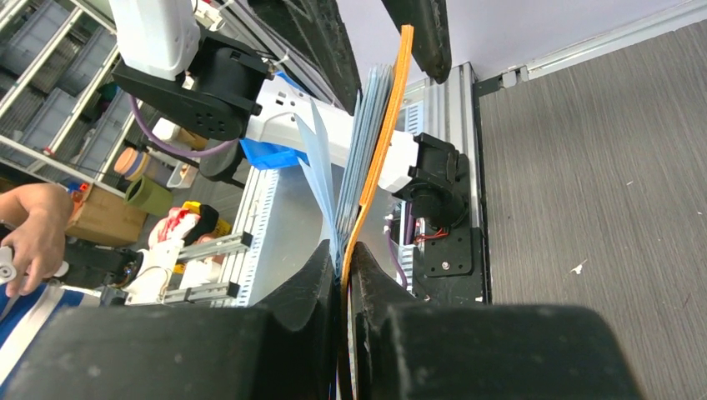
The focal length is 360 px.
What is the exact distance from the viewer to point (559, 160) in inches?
19.09

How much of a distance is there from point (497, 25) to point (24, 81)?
12.505ft

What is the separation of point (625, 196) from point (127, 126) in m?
3.87

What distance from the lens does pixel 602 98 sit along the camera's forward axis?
1.607 ft

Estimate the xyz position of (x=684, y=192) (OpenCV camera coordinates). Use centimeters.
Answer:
(36.4, -1.3, 38.8)

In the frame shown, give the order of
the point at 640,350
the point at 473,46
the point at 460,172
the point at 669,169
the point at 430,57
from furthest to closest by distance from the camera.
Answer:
the point at 473,46
the point at 460,172
the point at 669,169
the point at 640,350
the point at 430,57

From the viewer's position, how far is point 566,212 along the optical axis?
0.45m

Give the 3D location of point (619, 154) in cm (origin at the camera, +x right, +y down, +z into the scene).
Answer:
(33.6, -6.2, 44.4)

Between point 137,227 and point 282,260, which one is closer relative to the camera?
point 282,260

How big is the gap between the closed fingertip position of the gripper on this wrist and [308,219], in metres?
0.59

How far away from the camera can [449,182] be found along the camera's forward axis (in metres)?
0.44

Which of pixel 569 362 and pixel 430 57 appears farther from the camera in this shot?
pixel 430 57

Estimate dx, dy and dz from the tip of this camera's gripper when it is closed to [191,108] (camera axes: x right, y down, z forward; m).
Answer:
(-0.153, -0.113, 0.206)

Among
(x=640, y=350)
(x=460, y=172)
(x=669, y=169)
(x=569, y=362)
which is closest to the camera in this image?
(x=569, y=362)

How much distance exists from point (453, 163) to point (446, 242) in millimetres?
122

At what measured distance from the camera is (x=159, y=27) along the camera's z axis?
0.963 feet

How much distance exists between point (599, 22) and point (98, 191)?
3592mm

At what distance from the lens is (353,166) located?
11.3 cm

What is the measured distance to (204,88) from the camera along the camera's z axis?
0.36m

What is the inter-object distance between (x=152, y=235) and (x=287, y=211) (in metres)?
1.85

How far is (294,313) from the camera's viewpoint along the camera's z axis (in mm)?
73

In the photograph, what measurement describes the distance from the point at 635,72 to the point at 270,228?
26.78 inches

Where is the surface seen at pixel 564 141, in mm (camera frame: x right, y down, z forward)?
(296, -87, 493)

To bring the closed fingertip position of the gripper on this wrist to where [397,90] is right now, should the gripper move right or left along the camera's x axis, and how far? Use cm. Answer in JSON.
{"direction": "right", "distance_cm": 1.8}

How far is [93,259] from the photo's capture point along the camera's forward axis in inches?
33.99

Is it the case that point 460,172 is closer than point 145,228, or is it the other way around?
point 460,172

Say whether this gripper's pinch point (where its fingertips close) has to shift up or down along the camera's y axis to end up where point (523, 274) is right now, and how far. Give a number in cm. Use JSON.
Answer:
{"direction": "down", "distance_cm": 6.9}
